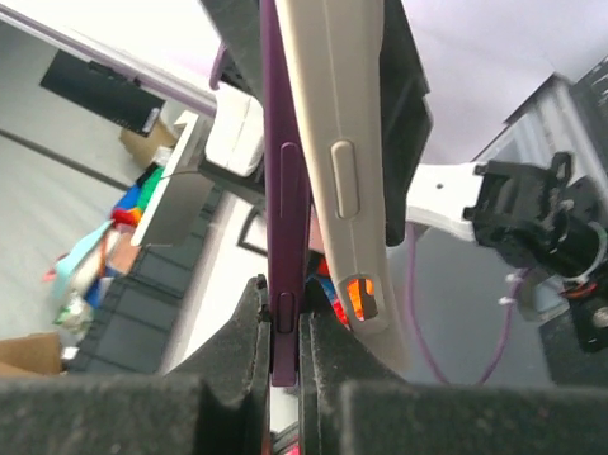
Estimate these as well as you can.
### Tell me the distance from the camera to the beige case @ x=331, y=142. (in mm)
81

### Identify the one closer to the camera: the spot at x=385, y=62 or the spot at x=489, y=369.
spot at x=385, y=62

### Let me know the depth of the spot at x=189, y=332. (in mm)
2448

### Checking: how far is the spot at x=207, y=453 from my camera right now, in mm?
39

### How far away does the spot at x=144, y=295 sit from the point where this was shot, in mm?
2389

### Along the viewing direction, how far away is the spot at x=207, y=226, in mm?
2840

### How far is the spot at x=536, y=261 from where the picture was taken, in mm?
478

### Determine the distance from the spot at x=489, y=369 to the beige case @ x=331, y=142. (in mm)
558

